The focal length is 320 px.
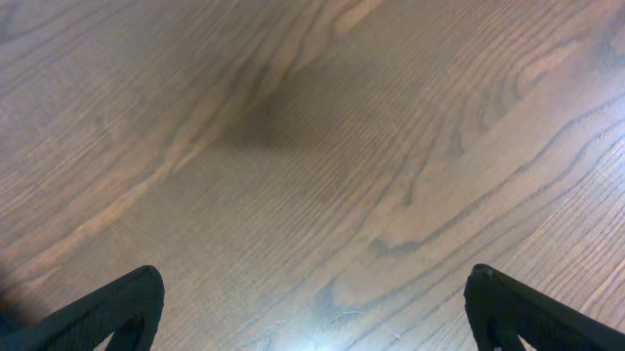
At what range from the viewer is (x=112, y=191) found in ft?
1.038

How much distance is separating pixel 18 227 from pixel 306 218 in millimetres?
285

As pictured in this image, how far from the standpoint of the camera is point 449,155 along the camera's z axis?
317 mm

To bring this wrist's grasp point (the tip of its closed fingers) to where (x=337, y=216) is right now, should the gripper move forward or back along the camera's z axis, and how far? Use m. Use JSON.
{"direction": "forward", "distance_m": 0.212}

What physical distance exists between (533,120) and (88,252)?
1.523 ft

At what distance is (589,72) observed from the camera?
1.093ft

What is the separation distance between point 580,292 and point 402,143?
210mm

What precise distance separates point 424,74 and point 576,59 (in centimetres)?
16.5

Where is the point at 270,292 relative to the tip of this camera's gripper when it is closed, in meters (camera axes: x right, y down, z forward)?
(-0.036, 0.075, 0.198)

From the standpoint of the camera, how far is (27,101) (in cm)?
34.0

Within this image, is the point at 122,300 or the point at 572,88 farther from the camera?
the point at 572,88

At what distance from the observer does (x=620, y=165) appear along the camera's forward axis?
312 mm

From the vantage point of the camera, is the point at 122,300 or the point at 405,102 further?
the point at 405,102

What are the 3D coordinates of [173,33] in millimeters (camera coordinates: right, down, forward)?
(-153, -158, 354)

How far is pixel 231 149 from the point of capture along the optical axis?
12.73 inches

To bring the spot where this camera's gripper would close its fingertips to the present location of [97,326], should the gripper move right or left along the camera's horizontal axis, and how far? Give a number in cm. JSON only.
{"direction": "left", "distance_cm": 4.7}

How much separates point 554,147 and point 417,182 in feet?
0.476

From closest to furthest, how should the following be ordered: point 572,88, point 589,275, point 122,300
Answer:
point 122,300 → point 589,275 → point 572,88

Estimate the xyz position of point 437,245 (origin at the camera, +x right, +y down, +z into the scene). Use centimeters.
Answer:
(12.2, 6.7, 29.9)

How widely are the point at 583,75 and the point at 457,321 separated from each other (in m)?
0.289

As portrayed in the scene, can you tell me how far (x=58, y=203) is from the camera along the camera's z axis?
31.5cm

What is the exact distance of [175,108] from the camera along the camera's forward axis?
33.4 cm

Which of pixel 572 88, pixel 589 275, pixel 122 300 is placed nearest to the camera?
pixel 122 300

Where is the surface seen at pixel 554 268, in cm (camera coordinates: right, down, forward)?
(22.8, 8.8, 29.3)

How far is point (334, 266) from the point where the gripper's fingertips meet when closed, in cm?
21.0

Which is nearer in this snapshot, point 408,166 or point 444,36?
point 408,166

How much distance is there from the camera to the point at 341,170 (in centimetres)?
31.7
